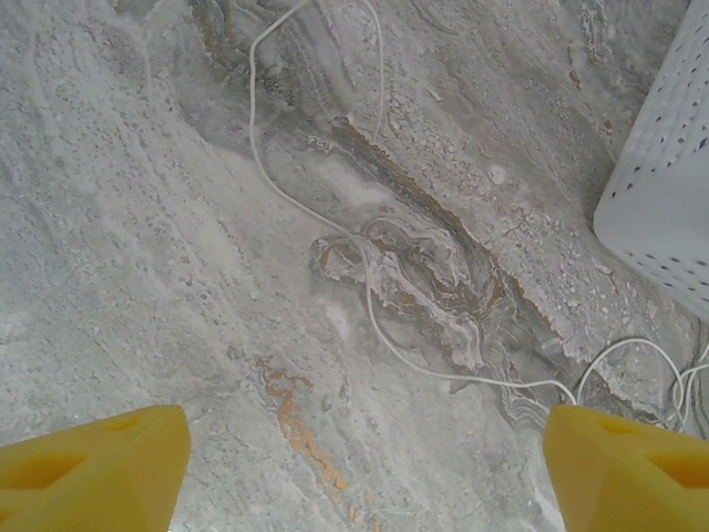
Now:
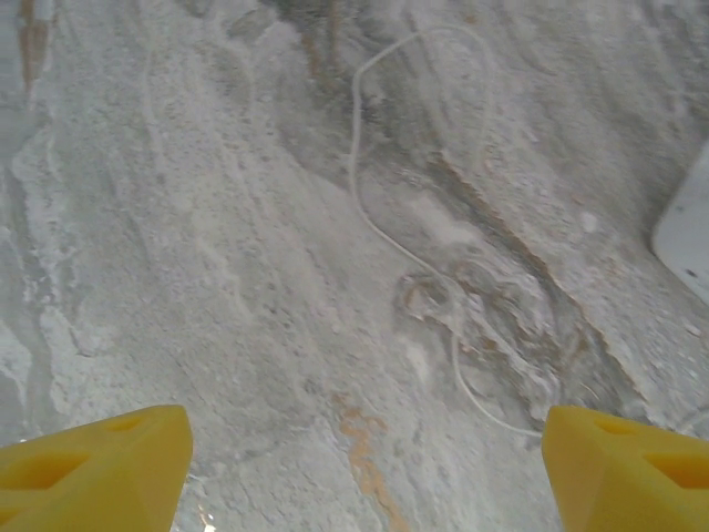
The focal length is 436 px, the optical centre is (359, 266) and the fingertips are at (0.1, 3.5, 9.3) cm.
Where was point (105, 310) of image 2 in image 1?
[14, 297]
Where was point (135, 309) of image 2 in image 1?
[46, 294]
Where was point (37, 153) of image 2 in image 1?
out of view
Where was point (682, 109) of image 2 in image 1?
[582, 60]
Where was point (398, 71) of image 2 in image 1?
[296, 39]
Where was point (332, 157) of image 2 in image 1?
[237, 129]
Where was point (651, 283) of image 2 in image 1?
[561, 228]
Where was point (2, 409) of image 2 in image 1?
out of view
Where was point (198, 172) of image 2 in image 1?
[99, 153]
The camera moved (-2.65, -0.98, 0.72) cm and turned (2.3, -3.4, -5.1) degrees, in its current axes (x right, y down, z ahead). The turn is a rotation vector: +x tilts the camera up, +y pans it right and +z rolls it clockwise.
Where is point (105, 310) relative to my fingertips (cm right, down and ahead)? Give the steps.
In image 1: (14, 297)
Lens distortion: small
Corrected for the turn = (14, 297) rotated by (-2.3, 3.4, 5.1) degrees = (51, 284)
Shift in x = 51 - 105 = -54 px
Pixels from centre = 51 - 359 = -308 px
Depth = (focal length × move right - pixels from centre × move ahead) / shift = (436 × (-2.65) - (-308) × 0.72) / (-54) = (-1155.4 - (-221.76)) / (-54) = -933.64 / (-54) = 17.3 cm
Right of the camera ≈ -10.2 cm
Down from the camera ≈ 1.8 cm
Offset = (right, down, depth) - fingertips = (-10.2, 1.8, 17.3) - (0.1, 3.5, 9.3) = (-10.3, -1.7, 8.0) cm
Between the fingers? no
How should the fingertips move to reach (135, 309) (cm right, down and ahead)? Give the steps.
In image 1: (46, 294)
Lens distortion: small
Corrected for the turn = (46, 294) rotated by (-2.3, 3.4, 5.1) degrees = (81, 284)
Shift in x = 81 - 135 = -54 px
Pixels from centre = 81 - 359 = -278 px
Depth = (focal length × move right - pixels from centre × move ahead) / shift = (436 × (-2.65) - (-278) × 0.72) / (-54) = (-1155.4 - (-200.16)) / (-54) = -955.24 / (-54) = 17.7 cm
Right of the camera = (x - centre x) × depth / focal length = (135 - 359) × 17.7 / 436 = -9.1 cm
Down from the camera = (y - centre y) × depth / focal length = (309 - 266) × 17.7 / 436 = 1.7 cm
Offset = (right, down, depth) - fingertips = (-9.1, 1.7, 17.7) - (0.1, 3.5, 9.3) = (-9.2, -1.8, 8.4) cm
Between the fingers? no
